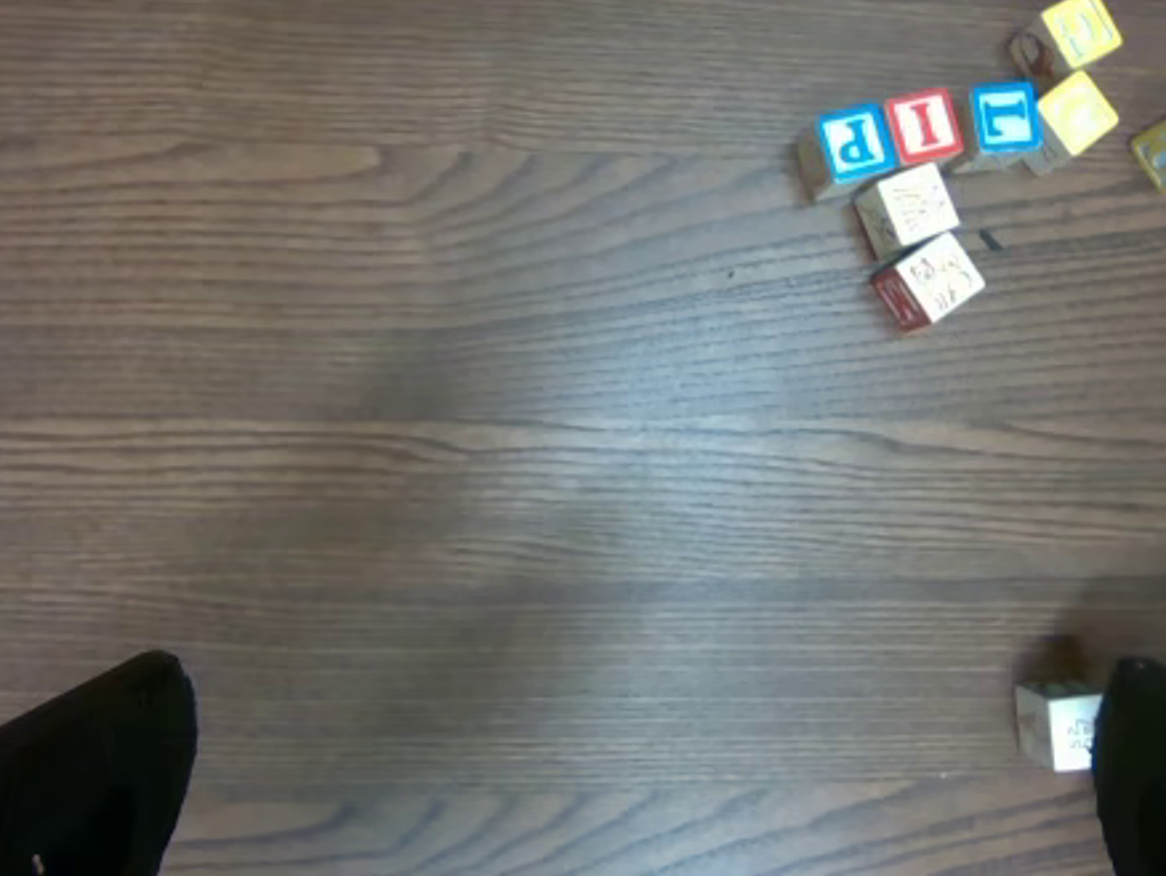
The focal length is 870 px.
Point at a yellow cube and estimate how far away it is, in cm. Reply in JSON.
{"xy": [1074, 107], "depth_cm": 38.7}
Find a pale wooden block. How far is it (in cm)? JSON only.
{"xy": [903, 209], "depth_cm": 37.6}
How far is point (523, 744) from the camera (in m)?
0.375
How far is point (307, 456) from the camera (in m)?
0.373
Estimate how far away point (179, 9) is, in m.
0.380
